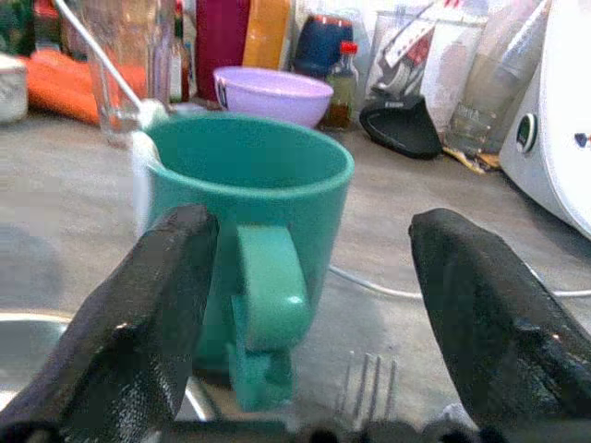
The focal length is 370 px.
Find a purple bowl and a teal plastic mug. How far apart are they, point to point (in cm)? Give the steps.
Purple bowl: pixel (296, 99), depth: about 40.0 cm
Teal plastic mug: pixel (224, 166), depth: about 17.7 cm
Gap across the image: about 10.8 cm
Depth gap = 40.0 - 17.7 = 22.3 cm
Distance = sqrt(gap across the image^2 + depth gap^2) = sqrt(10.8^2 + 22.3^2) = 24.8 cm
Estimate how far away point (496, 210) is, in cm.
35.8
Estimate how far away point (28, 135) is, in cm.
36.5
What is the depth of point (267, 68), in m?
0.529
